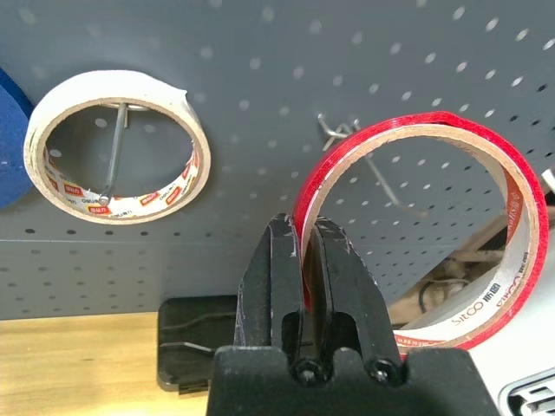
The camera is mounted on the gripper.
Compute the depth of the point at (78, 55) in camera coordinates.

approximately 6.6 inches

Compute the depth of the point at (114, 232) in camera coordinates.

approximately 10.4 inches

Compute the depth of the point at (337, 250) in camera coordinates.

approximately 4.2 inches

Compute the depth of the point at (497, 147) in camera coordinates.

approximately 4.8 inches

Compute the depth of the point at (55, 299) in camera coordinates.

approximately 12.4 inches

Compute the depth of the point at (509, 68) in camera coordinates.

approximately 9.3 inches

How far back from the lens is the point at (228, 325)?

approximately 13.7 inches

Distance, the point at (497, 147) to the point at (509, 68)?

approximately 6.2 inches

